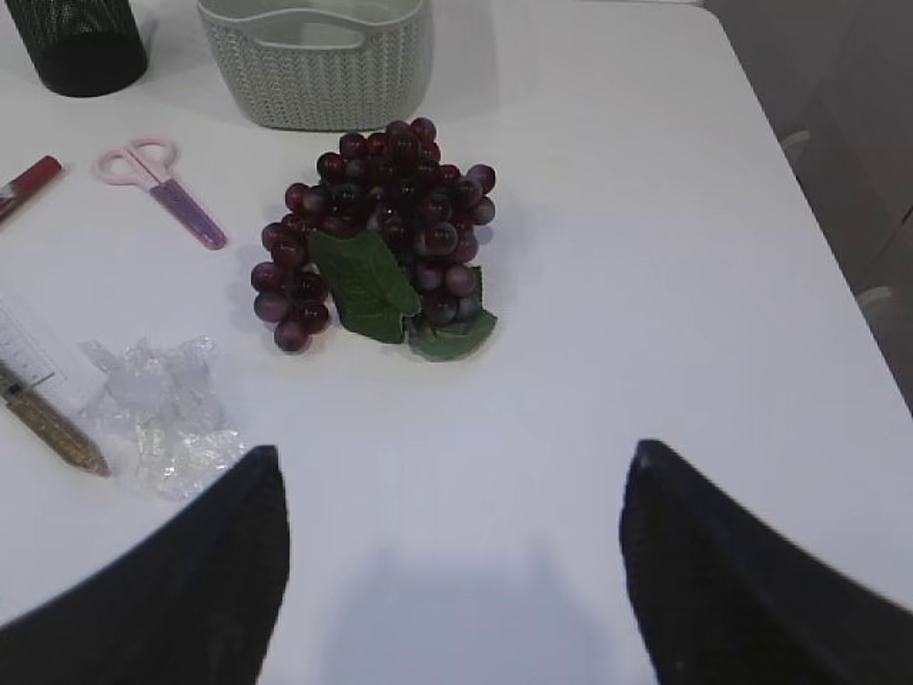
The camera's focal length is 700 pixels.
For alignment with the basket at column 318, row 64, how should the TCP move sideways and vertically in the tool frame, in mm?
81 to the left, 32 up
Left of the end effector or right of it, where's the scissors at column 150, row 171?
left
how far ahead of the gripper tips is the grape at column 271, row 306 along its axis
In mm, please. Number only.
255
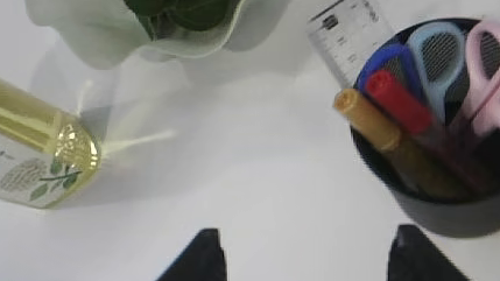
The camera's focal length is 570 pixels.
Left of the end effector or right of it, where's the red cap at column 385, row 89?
right
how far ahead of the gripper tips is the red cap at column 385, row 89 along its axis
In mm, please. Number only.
109
